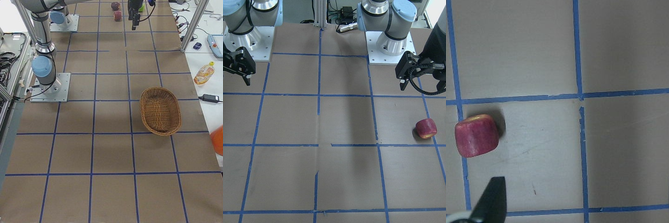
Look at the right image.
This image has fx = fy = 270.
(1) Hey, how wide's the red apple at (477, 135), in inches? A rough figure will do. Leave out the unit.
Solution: 3
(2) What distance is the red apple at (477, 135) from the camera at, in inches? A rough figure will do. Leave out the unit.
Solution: 18
